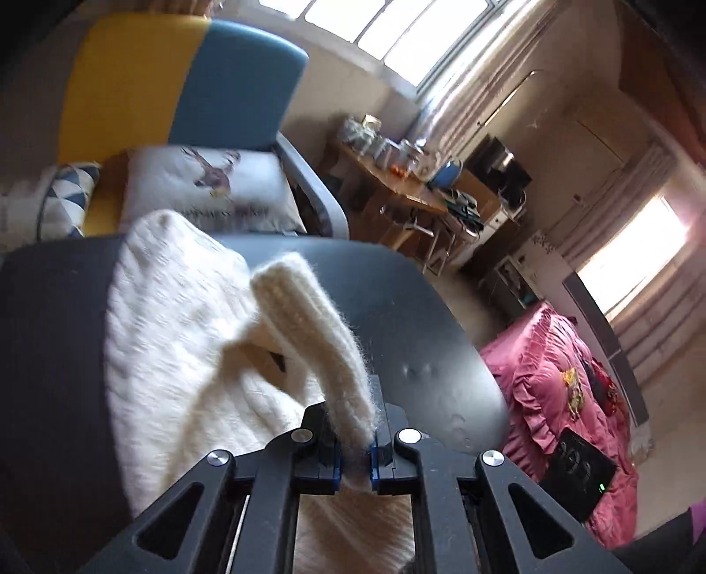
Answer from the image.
Q1. What depth does the camera see point column 426, row 342 at?
A1. 51 centimetres.

Q2. Of point column 473, row 311 and point column 245, row 268, which has the smaller depth?
A2. Point column 245, row 268.

Q3. Given point column 505, row 243 and point column 351, row 213, return the one closer to the camera.
A3. Point column 351, row 213.

Q4. Relative to the camera, is point column 494, row 152 farther off than point column 397, row 273? True or false?
A4. True.

Q5. If you stretched a string from point column 426, row 342 straight to point column 505, row 243, how long would it be?
A5. 247 centimetres.

